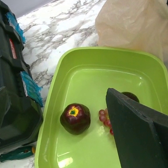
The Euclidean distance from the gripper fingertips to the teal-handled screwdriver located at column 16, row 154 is 33.3 centimetres.
